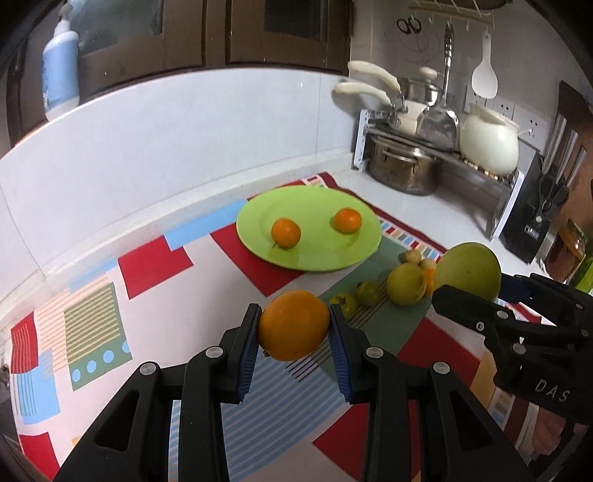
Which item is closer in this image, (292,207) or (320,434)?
(320,434)

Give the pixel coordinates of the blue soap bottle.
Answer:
[60, 67]

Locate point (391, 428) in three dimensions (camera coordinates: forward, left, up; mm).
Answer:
(42, -26, -46)

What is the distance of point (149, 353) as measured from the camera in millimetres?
188

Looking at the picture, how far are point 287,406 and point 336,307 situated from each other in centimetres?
12.0

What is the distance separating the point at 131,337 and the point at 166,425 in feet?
0.679

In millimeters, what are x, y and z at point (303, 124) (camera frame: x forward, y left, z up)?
(413, -20, 258)

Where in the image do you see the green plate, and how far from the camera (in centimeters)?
[315, 256], 29.6 centimeters

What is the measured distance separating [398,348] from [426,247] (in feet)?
0.652

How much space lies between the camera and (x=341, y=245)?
321 mm

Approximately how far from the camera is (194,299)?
0.248 metres

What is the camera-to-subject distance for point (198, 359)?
0.071 m

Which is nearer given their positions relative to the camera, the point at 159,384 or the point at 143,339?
the point at 159,384

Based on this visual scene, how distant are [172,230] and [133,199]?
0.082 metres

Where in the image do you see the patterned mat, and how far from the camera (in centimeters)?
(156,308), 23.2 centimeters

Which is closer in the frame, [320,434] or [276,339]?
[276,339]

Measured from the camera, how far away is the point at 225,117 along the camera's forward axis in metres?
0.304

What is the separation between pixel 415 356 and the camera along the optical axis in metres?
0.197

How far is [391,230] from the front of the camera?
362 millimetres

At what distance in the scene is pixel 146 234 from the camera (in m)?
0.299
